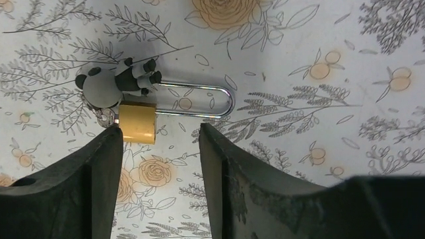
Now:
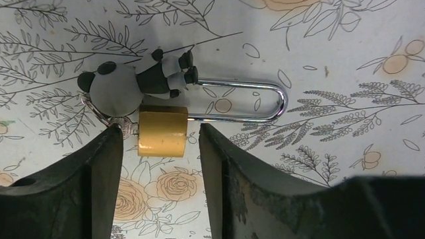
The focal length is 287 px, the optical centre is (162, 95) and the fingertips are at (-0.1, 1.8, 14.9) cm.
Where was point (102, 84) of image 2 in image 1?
[91, 82]
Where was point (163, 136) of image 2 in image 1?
[139, 126]
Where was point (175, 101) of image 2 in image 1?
[147, 99]
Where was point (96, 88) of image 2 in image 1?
[86, 86]
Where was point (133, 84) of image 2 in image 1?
[113, 84]
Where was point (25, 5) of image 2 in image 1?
[44, 28]
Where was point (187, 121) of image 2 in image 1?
[157, 114]
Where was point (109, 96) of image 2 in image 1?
[96, 92]
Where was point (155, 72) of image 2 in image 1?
[127, 74]
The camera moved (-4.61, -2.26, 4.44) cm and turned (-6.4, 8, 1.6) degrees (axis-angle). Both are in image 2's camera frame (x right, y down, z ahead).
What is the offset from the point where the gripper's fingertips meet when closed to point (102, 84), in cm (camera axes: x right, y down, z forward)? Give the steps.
Same point in image 1: (91, 82)
Lens distortion: small
Corrected for the turn = (91, 82) rotated by (6.4, -8, -1.6) degrees = (45, 51)
Disparity in x = 45 − 102 = -57 px
Pixels from centre = 45 − 162 = -117 px
Depth = (focal length × move right − pixels from centre × move ahead) / disparity = (287 × (-4.61) − (-117) × 4.44) / (-57) = (-1323.07 − (-519.48)) / (-57) = -803.59 / (-57) = 14.1 cm
Right of the camera = (x − centre x) × depth / focal length = (102 − 162) × 14.1 / 287 = -2.9 cm
Down from the camera = (y − centre y) × depth / focal length = (84 − 95) × 14.1 / 287 = -0.5 cm
From the fingertips = (right, down, depth) − fingertips = (-2.9, -0.5, 14.1) − (-0.1, 1.8, 14.9) = (-2.8, -2.3, -0.8) cm
Is that point where the fingertips would close? no
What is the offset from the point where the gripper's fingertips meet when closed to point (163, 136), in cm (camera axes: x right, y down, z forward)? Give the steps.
Same point in image 1: (139, 126)
Lens distortion: small
Corrected for the turn = (139, 126) rotated by (6.4, -8, -1.6) degrees = (99, 95)
Disparity in x = 99 − 163 = -64 px
Pixels from centre = 99 − 162 = -63 px
Depth = (focal length × move right − pixels from centre × move ahead) / disparity = (287 × (-4.61) − (-63) × 4.44) / (-64) = (-1323.07 − (-279.72)) / (-64) = -1043.35 / (-64) = 16.3 cm
Right of the camera = (x − centre x) × depth / focal length = (163 − 162) × 16.3 / 287 = 0.1 cm
Down from the camera = (y − centre y) × depth / focal length = (136 − 95) × 16.3 / 287 = 2.3 cm
From the fingertips = (right, down, depth) − fingertips = (0.1, 2.3, 16.3) − (-0.1, 1.8, 14.9) = (0.2, 0.5, 1.4) cm
Is that point where the fingertips would close? maybe
